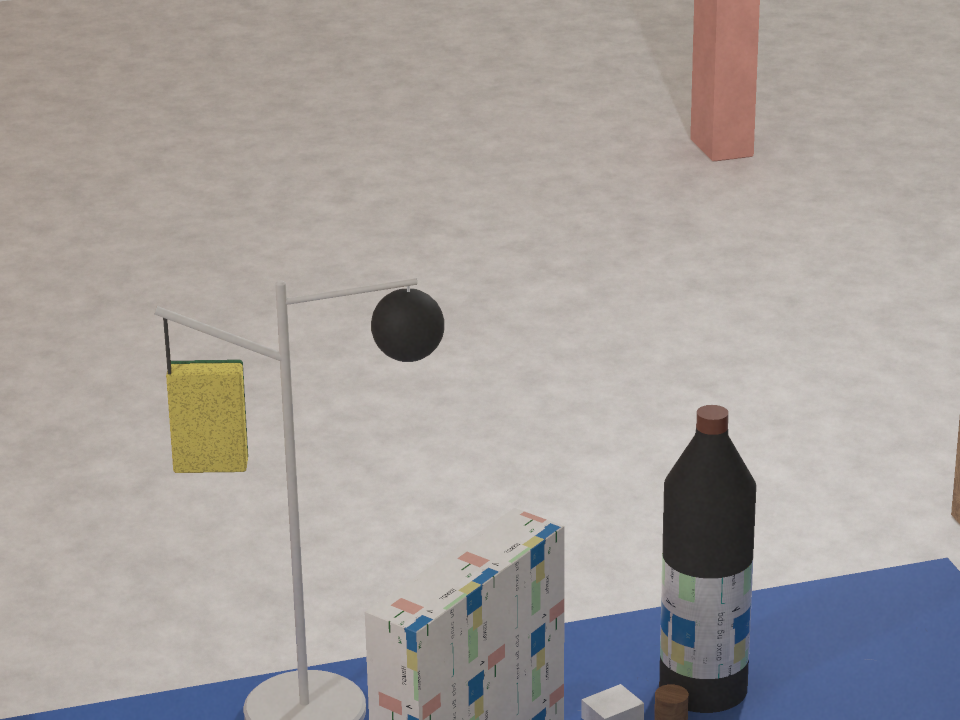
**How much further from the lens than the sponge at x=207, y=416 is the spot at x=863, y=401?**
2.03 metres.

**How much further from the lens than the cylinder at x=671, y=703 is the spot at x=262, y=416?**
1.90 metres.

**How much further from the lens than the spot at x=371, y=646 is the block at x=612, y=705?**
0.31 metres.

